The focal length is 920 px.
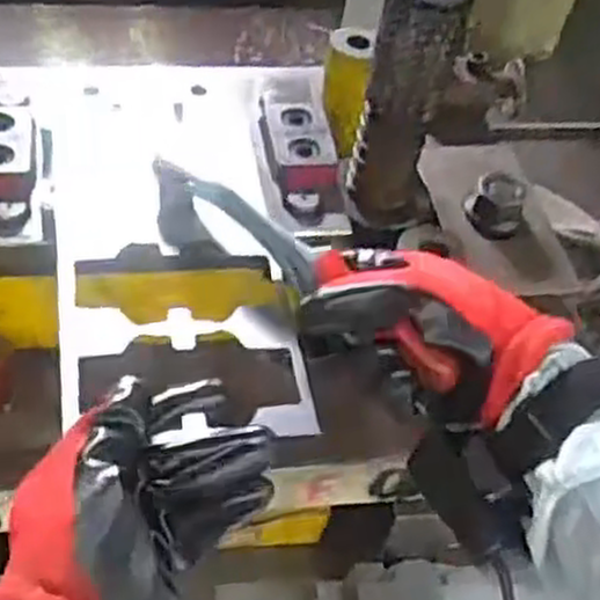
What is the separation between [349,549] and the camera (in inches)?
24.65

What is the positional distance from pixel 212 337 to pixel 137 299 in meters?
0.104

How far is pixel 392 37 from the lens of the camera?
1.736 feet

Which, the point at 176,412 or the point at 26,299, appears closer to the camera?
the point at 176,412

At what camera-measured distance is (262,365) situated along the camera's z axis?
46.1cm

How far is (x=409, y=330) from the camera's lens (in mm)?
443

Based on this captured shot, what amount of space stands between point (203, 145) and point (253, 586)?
0.293 meters

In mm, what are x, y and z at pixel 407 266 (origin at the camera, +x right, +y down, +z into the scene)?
(54, -16, 474)

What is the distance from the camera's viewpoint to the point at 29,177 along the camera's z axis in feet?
1.776

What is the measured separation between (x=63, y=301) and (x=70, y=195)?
3.46 inches

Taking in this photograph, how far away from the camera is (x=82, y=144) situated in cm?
56.4

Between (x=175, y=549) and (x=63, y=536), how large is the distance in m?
0.067

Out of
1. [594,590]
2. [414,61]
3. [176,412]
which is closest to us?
[594,590]

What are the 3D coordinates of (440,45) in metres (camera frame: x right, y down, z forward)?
(0.076, -0.138, 0.522)

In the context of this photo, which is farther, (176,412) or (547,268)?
(547,268)

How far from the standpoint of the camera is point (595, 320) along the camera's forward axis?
0.798m

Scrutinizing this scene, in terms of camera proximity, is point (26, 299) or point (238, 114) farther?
point (238, 114)

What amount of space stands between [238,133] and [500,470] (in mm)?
282

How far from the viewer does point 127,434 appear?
398mm

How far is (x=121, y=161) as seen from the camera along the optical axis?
56.0cm

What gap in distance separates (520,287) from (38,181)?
0.339 metres

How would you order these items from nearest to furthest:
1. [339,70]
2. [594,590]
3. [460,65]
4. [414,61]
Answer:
1. [594,590]
2. [414,61]
3. [339,70]
4. [460,65]

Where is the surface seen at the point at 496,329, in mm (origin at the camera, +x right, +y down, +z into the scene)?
(90, 14, 432)
